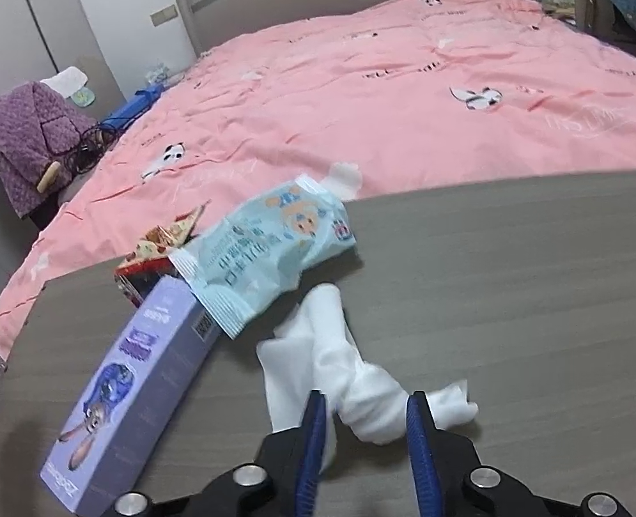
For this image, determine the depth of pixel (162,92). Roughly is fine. 1.69 metres
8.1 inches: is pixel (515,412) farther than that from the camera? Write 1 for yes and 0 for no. 0
